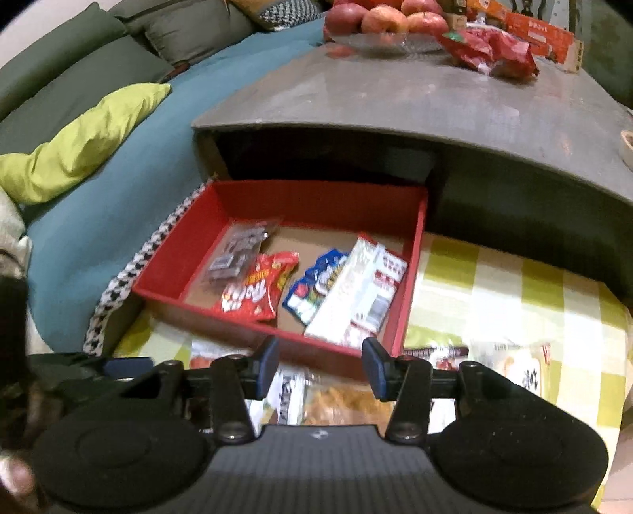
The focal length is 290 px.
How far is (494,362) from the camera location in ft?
0.636

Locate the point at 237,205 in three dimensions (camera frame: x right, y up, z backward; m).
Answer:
(-0.116, 0.098, -0.399)

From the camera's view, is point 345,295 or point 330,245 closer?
point 345,295

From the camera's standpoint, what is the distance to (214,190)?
0.385 metres

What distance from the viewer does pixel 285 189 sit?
34.9cm

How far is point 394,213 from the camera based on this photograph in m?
0.318

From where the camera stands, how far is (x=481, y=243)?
0.302m

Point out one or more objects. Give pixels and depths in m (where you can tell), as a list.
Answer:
- lime cushion (79, 146)
- green-checked cloth (514, 285): 0.266 m
- grey low table (395, 106): 0.253 m
- red chips bag (257, 288): 0.309 m
- red box (253, 328): 0.227 m
- blue packet (316, 280): 0.308 m

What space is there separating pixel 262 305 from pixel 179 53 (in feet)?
3.587

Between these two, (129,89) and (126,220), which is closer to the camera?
(126,220)

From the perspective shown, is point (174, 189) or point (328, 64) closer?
point (174, 189)

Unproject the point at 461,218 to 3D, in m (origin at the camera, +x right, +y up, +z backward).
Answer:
(0.155, 0.061, -0.289)

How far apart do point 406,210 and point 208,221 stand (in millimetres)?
263

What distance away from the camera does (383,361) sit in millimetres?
101

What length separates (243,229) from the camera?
1.306ft

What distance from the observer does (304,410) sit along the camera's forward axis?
0.231 metres

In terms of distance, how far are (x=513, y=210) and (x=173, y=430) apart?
1.018 ft

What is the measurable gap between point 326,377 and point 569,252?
295 millimetres
